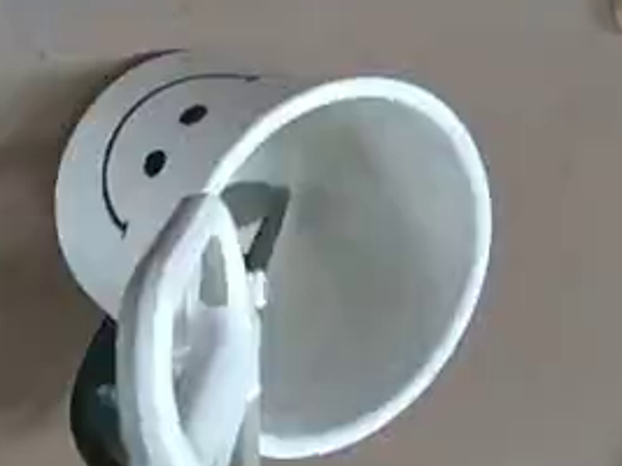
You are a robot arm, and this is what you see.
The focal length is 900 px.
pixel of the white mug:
(x=385, y=271)
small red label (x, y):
not in this picture
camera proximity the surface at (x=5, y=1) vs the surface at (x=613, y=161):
the surface at (x=5, y=1)
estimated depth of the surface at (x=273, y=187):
29.1cm
